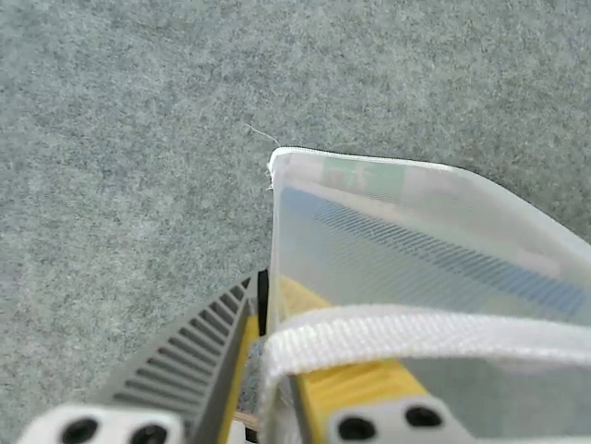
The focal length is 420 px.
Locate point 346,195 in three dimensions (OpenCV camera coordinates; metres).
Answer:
(0.041, -0.014, 0.276)

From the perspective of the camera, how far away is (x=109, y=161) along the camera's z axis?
0.263 meters

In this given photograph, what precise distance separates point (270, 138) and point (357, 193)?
6.8 cm

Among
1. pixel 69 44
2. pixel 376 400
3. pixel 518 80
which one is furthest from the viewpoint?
pixel 518 80

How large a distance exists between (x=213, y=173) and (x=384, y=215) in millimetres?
115

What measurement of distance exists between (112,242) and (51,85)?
102mm

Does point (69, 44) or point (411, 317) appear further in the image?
point (69, 44)

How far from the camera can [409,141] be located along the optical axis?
285 millimetres

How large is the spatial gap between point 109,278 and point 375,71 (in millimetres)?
218

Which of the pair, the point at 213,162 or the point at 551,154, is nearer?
the point at 213,162

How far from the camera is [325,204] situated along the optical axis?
0.884 feet

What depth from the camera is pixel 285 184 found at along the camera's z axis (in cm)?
27.2

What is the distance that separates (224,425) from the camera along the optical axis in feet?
0.301

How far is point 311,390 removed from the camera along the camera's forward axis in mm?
86

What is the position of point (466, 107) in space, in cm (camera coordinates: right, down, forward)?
(12.4, -7.5, 28.9)

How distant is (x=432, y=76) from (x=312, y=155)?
9.8 centimetres

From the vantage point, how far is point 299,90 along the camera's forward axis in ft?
0.899

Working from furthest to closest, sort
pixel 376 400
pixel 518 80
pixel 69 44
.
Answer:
1. pixel 518 80
2. pixel 69 44
3. pixel 376 400

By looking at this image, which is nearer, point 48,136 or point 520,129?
point 48,136

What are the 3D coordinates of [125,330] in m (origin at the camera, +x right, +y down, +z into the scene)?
(-0.102, 0.073, 0.270)

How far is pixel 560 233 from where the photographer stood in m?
0.294

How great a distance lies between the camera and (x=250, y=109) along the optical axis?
27.1cm

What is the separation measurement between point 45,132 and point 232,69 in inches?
4.74
